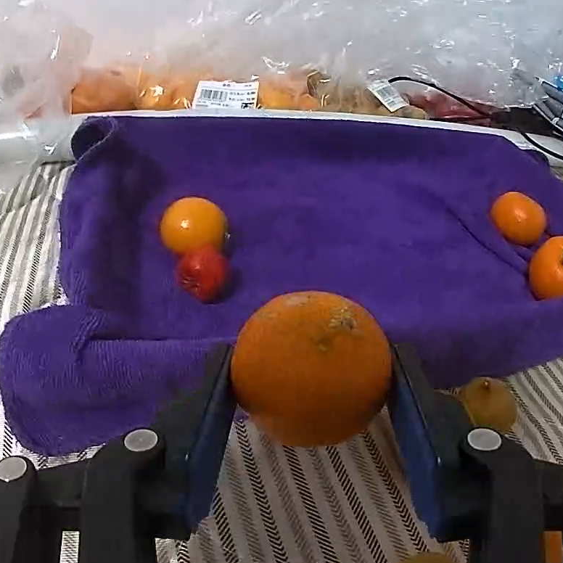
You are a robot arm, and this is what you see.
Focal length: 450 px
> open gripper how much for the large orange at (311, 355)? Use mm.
38 millimetres.
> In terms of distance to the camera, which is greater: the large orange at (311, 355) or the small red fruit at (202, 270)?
The small red fruit.
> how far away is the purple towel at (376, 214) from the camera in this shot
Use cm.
29.0 centimetres.
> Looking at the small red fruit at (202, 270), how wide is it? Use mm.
24 millimetres.
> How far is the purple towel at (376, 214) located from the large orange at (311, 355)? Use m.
0.203 metres.
